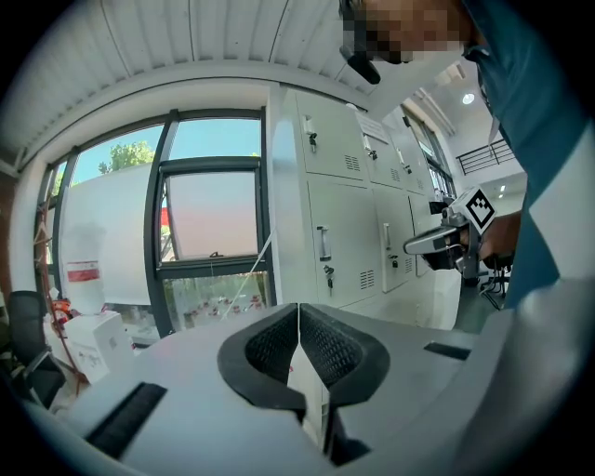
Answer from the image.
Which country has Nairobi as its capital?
Kenya

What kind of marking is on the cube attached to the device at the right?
A black and white square marker

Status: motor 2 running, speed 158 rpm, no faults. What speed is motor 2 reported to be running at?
158 rpm

The lockers at pixel (339, 231) or the spot at (289, 227): which one is nearer the camera?
Looks like the lockers at pixel (339, 231).

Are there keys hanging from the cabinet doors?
Yes, there are

what depth is the spot at (209, 150) at
Somewhere near 106.9cm.

Roughly how far is the lockers at pixel (339, 231) from the spot at (206, 297) in the actual scene?
About 117.1cm apart.

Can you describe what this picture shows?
A fisheye view past dark gripper jaws shows a room with large windows, pale metal lockers and a person in a teal and white top holding a device.

What's the depth to the spot at (337, 255)?
It's roughly 45.3cm from the lens.

